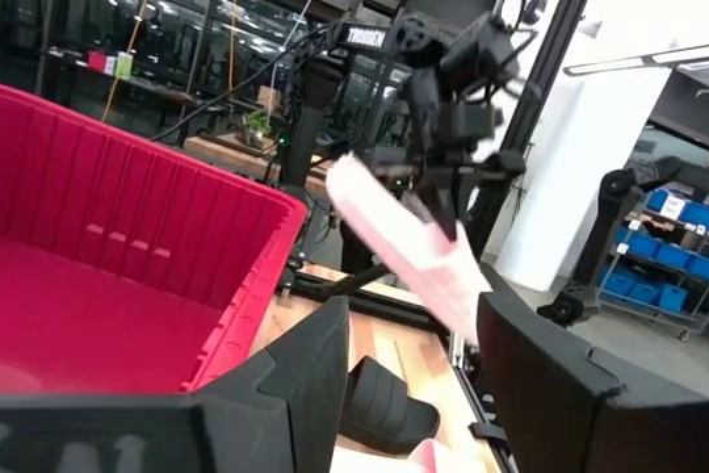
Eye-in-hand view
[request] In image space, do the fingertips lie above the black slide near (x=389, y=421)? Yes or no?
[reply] Yes.
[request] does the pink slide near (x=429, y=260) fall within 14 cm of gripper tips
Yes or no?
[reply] No
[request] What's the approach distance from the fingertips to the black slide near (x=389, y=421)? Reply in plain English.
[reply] 29 cm or so.
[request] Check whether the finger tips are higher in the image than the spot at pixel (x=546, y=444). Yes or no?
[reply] Yes.
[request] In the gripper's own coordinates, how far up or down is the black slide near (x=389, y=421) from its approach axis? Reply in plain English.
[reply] I'd say 31 cm down.
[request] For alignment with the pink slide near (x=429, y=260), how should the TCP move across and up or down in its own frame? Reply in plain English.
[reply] Move 4 cm right and 10 cm down.
